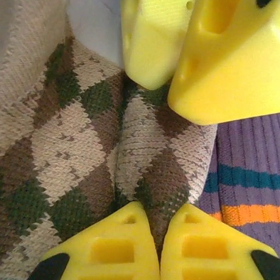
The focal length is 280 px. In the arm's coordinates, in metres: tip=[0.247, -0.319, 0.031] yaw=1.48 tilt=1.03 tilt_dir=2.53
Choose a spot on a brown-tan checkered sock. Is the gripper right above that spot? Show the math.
Brown-tan checkered sock: at (35, 162)
Going straight down, the gripper lands at: (159, 222)
Offset right in the picture ≈ -0.042 m
Offset up in the picture ≈ 0.015 m
Picture right, in the arm's axes = (cos(yaw), sin(yaw)) = (cos(1.48), sin(1.48)) = (0.091, 0.996)
Picture up, in the arm's axes = (-sin(yaw), cos(yaw)) = (-0.996, 0.091)
Move = offset right × picture right + offset up × picture up = -0.042 × (0.091, 0.996) + 0.015 × (-0.996, 0.091) = (-0.019, -0.040) m
New position = tip + move = (0.247, -0.319) + (-0.019, -0.040) = (0.228, -0.359) m
Distance to move = √((-0.019)² + (-0.040)²) = 0.044 m
Lined up (within 0.02 m)? 0.044 ≥ 0.02, so no
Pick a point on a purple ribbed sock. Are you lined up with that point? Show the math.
Purple ribbed sock: at (261, 183)
Going straight down, the gripper lands at: (159, 222)
Offset right in the picture ≈ 0.079 m
Offset up in the picture ≈ 0.021 m
Picture right, in the arm's axes = (cos(yaw), sin(yaw)) = (cos(1.48), sin(1.48)) = (0.091, 0.996)
Picture up, in the arm's axes = (-sin(yaw), cos(yaw)) = (-0.996, 0.091)
Move = offset right × picture right + offset up × picture up = 0.079 × (0.091, 0.996) + 0.021 × (-0.996, 0.091) = (-0.014, 0.081) m
New position = tip + move = (0.247, -0.319) + (-0.014, 0.081) = (0.233, -0.238) m
Distance to move = √((-0.014)² + 0.081²) = 0.082 m
Lined up (within 0.02 m)? 0.082 ≥ 0.02, so no
